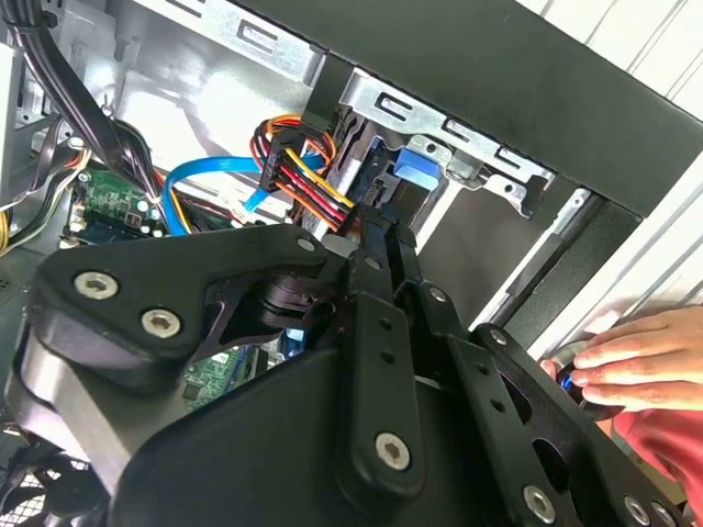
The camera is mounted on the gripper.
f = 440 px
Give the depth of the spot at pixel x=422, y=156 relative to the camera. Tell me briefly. The camera is separated from the spot at pixel x=422, y=156 by 6.4in.
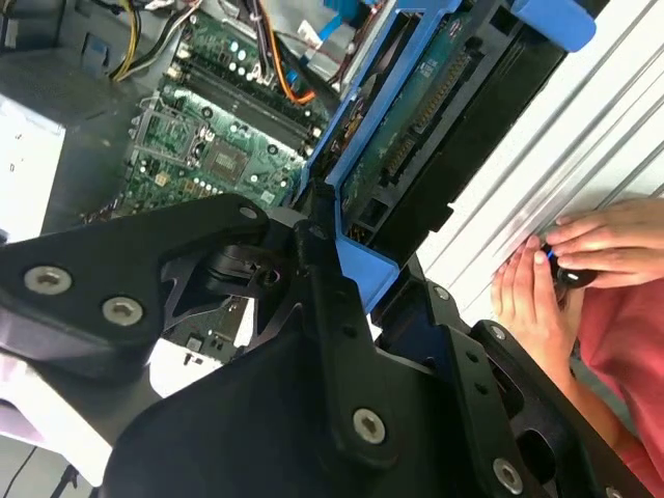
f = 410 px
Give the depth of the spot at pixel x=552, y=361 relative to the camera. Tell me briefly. The camera is separated from the spot at pixel x=552, y=361 by 20.2in.
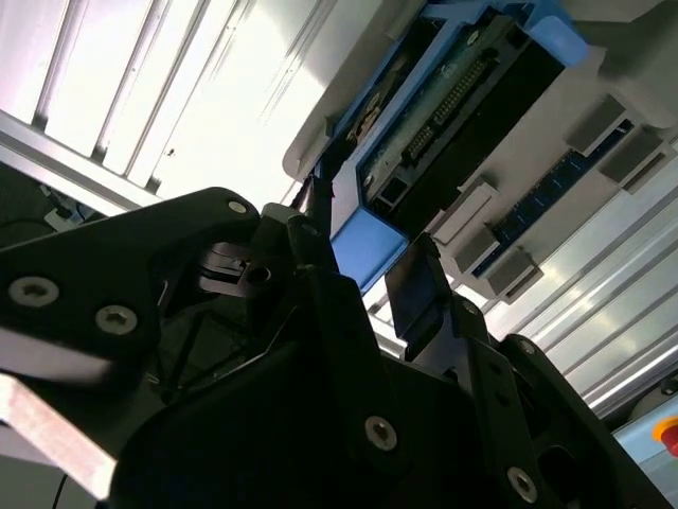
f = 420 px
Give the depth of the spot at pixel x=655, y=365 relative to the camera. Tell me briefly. The camera is separated from the spot at pixel x=655, y=365 by 15.7in.
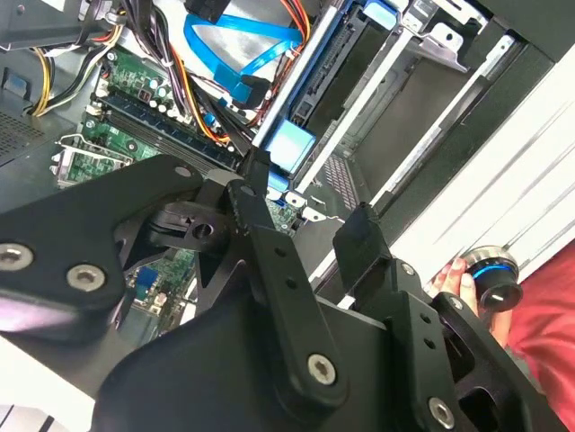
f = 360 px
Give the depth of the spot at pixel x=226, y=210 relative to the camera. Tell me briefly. The camera is separated from the spot at pixel x=226, y=210 by 4.2in.
